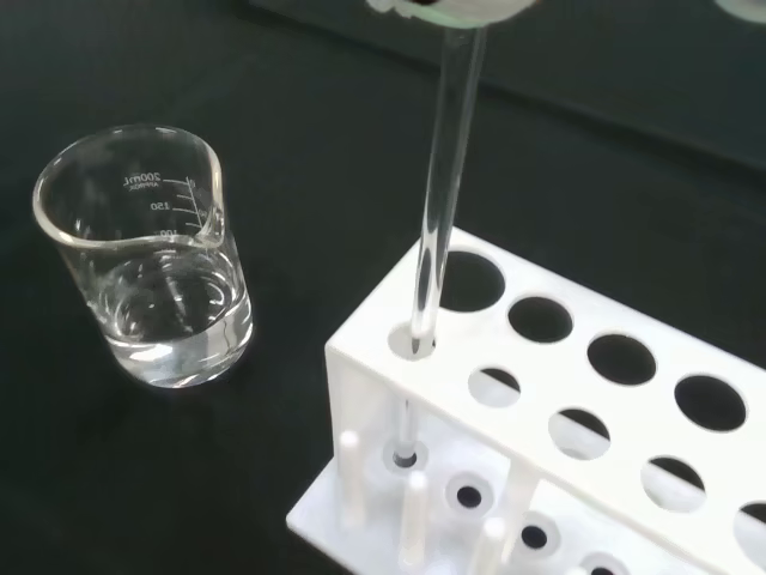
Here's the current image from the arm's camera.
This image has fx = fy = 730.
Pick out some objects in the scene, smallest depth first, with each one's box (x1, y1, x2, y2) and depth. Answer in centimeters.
1. white test tube rack: [287, 229, 766, 575], 20.4 cm
2. glass beaker: [34, 125, 253, 388], 32.0 cm

